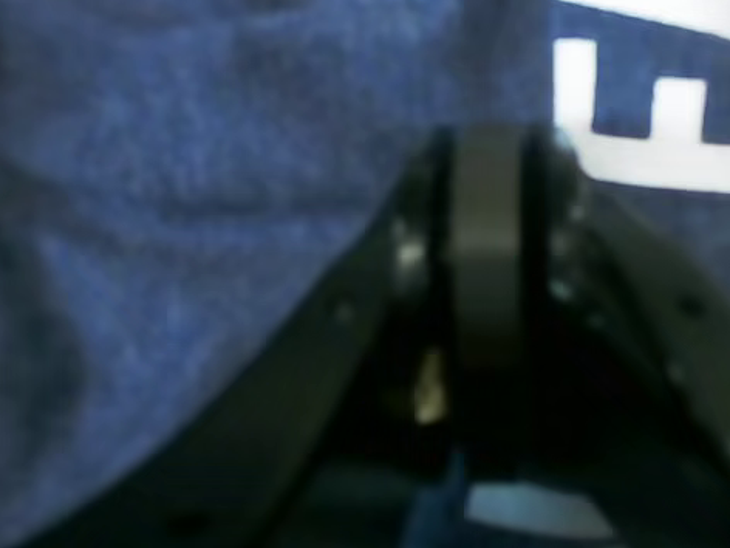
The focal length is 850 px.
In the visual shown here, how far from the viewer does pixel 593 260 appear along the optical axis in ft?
0.286

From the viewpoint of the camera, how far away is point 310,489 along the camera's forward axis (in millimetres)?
69

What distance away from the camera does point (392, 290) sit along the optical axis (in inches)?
3.41

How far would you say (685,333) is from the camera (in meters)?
0.074

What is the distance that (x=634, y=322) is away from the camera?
3.09 inches

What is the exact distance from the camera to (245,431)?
0.236 ft

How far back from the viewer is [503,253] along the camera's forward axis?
3.57 inches
